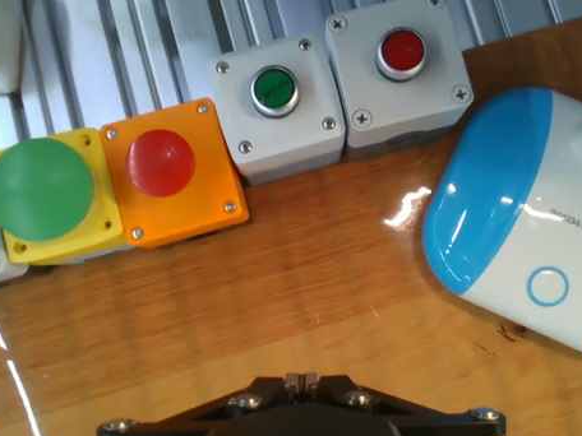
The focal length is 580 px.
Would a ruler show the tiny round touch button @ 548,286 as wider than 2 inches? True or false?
false
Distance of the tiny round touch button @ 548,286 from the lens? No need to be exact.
15 inches
